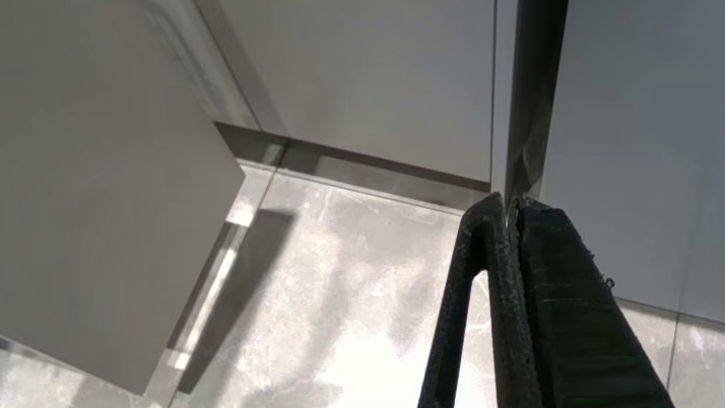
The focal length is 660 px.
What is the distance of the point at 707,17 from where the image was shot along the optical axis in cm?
33.5

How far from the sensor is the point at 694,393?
0.613 m

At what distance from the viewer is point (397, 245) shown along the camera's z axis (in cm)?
75.5

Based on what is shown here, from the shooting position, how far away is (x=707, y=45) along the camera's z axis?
349 mm

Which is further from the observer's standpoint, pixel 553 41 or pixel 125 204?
pixel 125 204

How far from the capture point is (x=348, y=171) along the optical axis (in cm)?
80.2

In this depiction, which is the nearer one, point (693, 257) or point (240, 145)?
point (693, 257)

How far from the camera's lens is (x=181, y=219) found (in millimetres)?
673

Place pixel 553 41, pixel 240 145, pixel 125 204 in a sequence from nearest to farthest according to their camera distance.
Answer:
pixel 553 41
pixel 125 204
pixel 240 145

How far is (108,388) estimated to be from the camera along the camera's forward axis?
0.747m

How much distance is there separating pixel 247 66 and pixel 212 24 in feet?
0.173

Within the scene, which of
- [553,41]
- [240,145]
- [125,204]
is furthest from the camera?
[240,145]

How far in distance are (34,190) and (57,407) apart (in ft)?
1.128

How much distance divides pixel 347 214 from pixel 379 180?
0.186ft

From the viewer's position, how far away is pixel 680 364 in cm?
62.6

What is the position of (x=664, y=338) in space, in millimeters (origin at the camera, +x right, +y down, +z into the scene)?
(321, 143, 642)

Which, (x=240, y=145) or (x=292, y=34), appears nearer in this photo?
(x=292, y=34)

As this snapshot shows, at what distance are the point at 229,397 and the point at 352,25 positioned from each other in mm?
413

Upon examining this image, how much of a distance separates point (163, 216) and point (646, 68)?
1.493 feet

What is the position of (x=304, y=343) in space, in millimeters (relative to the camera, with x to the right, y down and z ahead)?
(-61, 156, 727)

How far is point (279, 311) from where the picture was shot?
74.8 centimetres

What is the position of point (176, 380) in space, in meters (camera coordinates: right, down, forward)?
(-0.200, 0.194, 0.737)

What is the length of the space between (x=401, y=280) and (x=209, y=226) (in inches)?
8.42
